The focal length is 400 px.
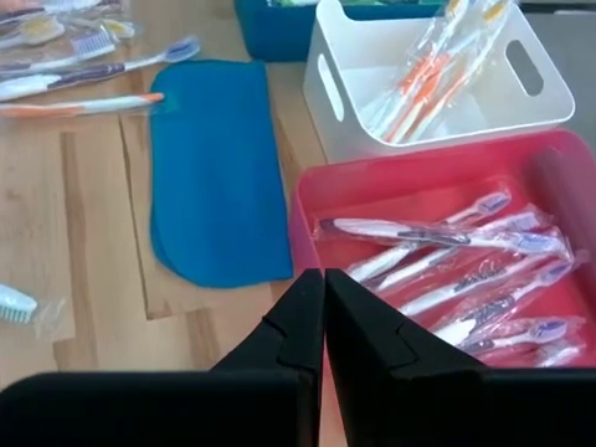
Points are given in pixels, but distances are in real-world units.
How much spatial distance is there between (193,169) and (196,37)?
137mm

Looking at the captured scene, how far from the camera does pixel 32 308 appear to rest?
251mm

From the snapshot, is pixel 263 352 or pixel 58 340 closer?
pixel 263 352

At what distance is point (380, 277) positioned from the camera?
30.8 cm

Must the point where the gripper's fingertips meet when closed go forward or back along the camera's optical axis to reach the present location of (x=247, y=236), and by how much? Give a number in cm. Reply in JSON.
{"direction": "forward", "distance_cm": 19.4}

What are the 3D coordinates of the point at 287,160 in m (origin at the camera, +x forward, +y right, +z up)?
(0.340, -0.009, 0.052)

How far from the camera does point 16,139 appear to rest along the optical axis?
0.967ft

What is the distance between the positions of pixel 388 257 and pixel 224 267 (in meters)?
0.124

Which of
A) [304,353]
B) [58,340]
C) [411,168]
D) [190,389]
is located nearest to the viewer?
[190,389]

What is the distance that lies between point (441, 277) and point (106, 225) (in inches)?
10.02

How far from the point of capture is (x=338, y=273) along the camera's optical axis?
0.103 m

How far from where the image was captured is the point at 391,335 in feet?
0.227

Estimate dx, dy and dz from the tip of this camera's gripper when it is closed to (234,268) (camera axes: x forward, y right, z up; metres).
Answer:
(0.183, -0.055, -0.015)

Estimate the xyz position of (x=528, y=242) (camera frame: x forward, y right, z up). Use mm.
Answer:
(318, 180, -15)

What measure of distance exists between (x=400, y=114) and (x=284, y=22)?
12.2cm

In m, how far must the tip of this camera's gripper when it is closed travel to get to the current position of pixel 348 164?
0.174

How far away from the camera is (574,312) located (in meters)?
0.339

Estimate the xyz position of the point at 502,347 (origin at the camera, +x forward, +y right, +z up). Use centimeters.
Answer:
(30.5, 15.3, -9.3)

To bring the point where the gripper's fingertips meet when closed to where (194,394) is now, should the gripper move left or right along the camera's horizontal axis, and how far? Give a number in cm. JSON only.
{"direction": "left", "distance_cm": 1.8}

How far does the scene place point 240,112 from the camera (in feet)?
1.128

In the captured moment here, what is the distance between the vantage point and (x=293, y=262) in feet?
0.998

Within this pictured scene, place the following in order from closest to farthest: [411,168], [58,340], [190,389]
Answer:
1. [190,389]
2. [58,340]
3. [411,168]

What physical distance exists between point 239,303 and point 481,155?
8.66 inches

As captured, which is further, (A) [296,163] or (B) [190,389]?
(A) [296,163]

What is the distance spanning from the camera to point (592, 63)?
1.907 m

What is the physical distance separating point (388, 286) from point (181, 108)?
218 mm

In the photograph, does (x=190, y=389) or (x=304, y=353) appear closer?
(x=190, y=389)
